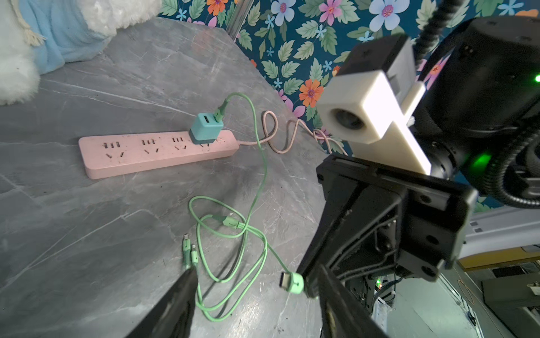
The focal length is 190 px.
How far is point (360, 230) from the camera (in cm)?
12.1
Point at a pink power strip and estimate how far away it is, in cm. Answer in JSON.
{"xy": [157, 152], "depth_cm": 26.9}
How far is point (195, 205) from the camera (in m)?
0.292
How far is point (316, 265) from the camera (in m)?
0.123
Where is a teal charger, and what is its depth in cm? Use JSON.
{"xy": [206, 130], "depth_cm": 29.3}
